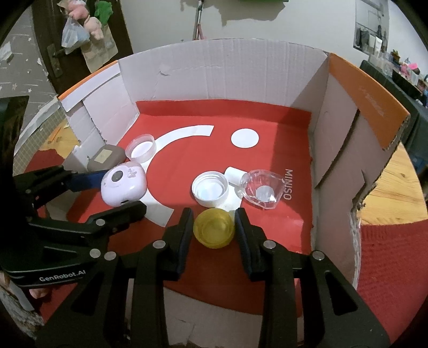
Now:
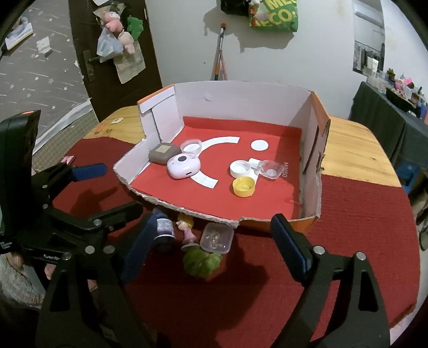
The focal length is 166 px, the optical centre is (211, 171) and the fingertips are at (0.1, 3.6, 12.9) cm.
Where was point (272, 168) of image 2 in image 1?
[266, 184]
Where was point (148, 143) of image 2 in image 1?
[85, 150]
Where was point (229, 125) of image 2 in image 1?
[199, 109]
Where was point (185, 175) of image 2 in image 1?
[120, 204]
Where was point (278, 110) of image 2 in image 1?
[275, 83]
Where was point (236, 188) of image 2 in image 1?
[201, 231]
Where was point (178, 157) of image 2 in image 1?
[113, 173]
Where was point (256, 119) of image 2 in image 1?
[239, 97]
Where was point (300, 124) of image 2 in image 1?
[310, 104]
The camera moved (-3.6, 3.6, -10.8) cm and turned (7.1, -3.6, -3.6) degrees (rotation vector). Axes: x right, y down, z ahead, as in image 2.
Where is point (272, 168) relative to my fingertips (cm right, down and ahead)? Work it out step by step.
Same point in image 1: (266, 184)
Lens distortion: small
With the camera's turn undone = (266, 184) rotated by (-7.1, 3.6, 3.6) degrees = (277, 210)
Shift in y = 210 − 168 = 42 px
Pixels from centre = 210 − 171 = 39 px
Depth = (focal length × move down − pixels from centre × move ahead) ÷ shift = (166 × 3.6 − 39 × (-10.8)) ÷ 42 = (597.6 − (-421.2)) ÷ 42 = 1018.8 ÷ 42 = 24.3 cm
Right of the camera ≈ 9.2 cm
Down from the camera ≈ -0.5 cm
From the fingertips = (right, down, depth) − fingertips = (9.2, -0.5, 24.3) − (0.1, 3.6, 12.9) = (9.1, -4.1, 11.4) cm
Is that point where the fingertips would close? no
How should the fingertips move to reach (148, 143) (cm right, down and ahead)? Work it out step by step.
Same point in image 1: (85, 150)
Lens distortion: too large to triangulate
Depth by eye ≈ 28.8 cm
Right of the camera ≈ -11.8 cm
Down from the camera ≈ -5.2 cm
From the fingertips = (right, down, depth) − fingertips = (-11.8, -5.2, 28.8) − (0.1, 3.6, 12.9) = (-11.9, -8.8, 15.9) cm
Is that point where the fingertips would close? no
